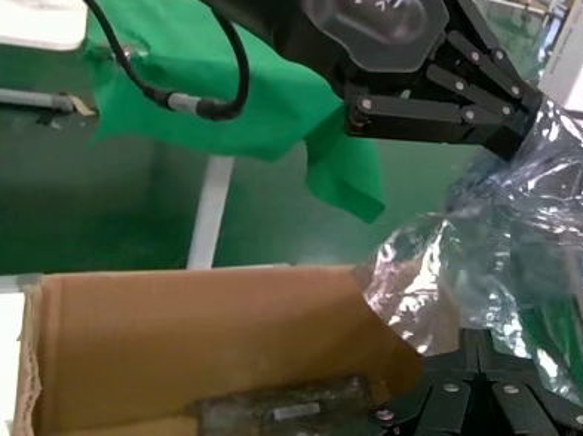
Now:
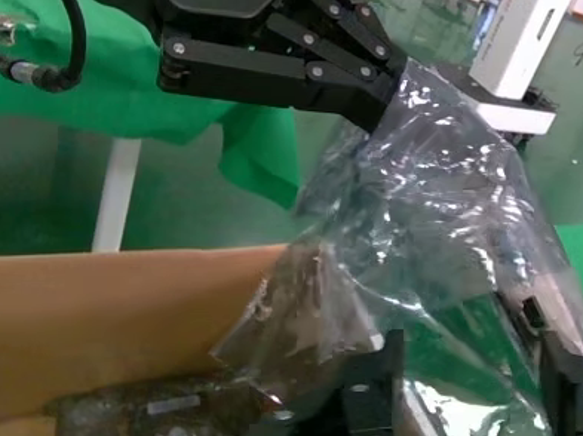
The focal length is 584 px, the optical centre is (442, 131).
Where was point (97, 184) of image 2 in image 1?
[188, 197]
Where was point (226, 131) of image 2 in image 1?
[309, 147]
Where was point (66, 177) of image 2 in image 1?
[160, 190]
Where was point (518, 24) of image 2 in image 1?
out of view
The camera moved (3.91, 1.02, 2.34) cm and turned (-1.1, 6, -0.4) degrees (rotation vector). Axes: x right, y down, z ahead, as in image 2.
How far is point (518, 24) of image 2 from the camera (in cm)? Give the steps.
In image 1: out of view, so can't triangulate
Estimated depth ≈ 305.4 cm
